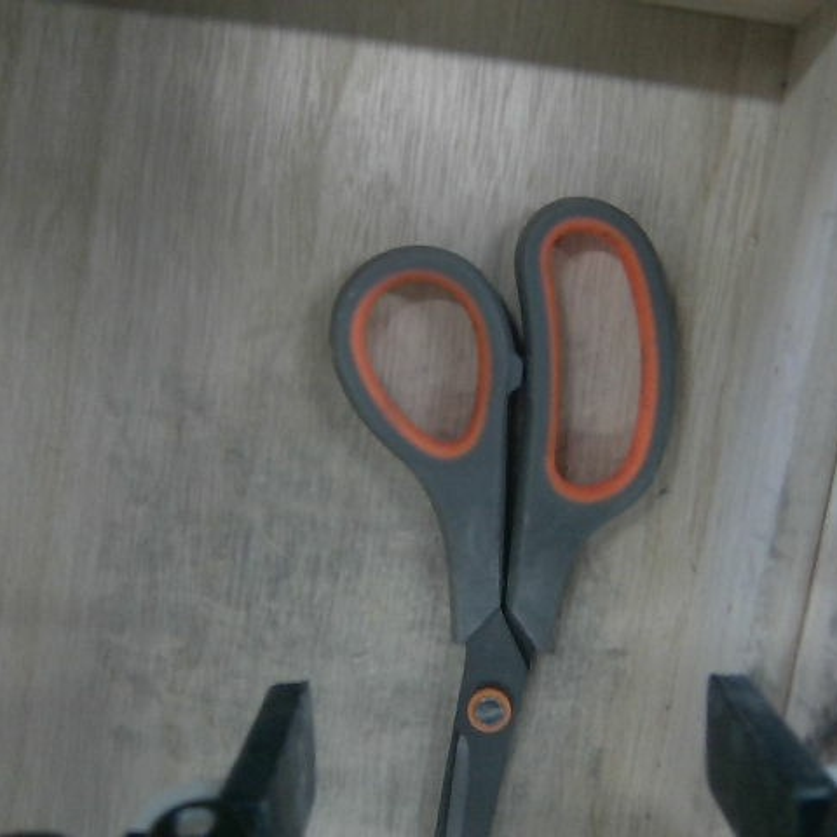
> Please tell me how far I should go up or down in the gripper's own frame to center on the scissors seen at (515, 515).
33mm up
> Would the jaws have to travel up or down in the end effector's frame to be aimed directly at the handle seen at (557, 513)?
up
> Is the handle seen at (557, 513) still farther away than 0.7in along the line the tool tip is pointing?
yes
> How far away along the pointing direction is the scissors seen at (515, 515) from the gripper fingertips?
31mm
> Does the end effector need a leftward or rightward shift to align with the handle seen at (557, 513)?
right
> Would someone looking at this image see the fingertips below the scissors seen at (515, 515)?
yes
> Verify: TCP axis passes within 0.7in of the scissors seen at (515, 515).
no
